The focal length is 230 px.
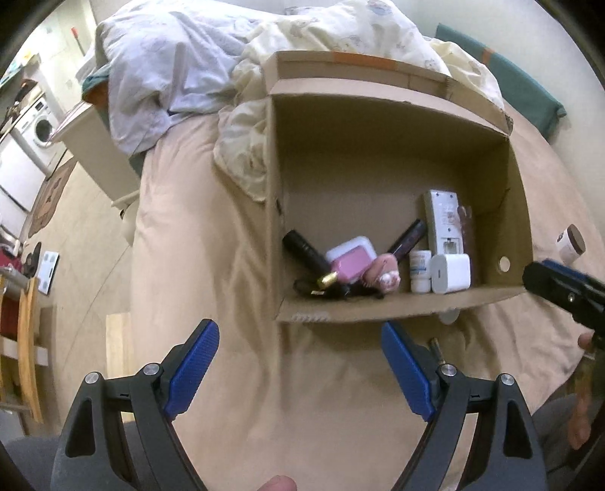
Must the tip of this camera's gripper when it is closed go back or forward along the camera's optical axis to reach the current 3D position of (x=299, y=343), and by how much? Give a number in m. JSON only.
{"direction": "forward", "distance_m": 0.093}

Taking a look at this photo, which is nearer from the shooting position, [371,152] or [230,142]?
[371,152]

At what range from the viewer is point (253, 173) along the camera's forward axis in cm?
28.3

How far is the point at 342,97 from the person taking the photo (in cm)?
16.4

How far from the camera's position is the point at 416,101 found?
0.540 feet

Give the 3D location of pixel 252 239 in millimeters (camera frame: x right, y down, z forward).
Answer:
(-56, -21, 273)

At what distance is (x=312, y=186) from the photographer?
0.857ft

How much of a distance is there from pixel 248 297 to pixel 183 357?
16.6cm

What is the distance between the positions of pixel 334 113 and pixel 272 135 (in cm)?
7.0

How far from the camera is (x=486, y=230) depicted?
0.240 m

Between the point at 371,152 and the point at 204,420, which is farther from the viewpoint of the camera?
the point at 371,152

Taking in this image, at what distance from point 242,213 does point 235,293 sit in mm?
105

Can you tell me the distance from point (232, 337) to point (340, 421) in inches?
5.54

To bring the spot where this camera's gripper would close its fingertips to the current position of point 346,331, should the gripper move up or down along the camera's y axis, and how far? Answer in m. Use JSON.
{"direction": "down", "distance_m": 0.042}

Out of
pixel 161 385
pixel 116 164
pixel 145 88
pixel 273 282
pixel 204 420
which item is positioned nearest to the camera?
pixel 161 385

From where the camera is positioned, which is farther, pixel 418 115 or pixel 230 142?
pixel 230 142

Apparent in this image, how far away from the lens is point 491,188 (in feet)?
0.723

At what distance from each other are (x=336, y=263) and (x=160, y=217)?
0.260 metres

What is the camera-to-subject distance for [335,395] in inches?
7.90

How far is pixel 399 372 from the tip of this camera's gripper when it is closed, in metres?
0.065

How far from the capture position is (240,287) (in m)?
0.248

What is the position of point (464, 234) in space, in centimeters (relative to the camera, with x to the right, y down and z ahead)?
(20.6, -2.9, 23.9)

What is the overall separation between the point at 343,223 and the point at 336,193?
0.037 m

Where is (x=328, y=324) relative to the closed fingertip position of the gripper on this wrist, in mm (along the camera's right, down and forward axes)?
(29, 35, 101)

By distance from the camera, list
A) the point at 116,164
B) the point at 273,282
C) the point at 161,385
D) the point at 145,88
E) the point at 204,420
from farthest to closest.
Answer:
the point at 116,164
the point at 145,88
the point at 204,420
the point at 273,282
the point at 161,385

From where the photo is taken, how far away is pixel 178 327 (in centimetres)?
22.9

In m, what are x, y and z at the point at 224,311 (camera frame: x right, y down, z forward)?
(-0.081, 0.059, 0.236)
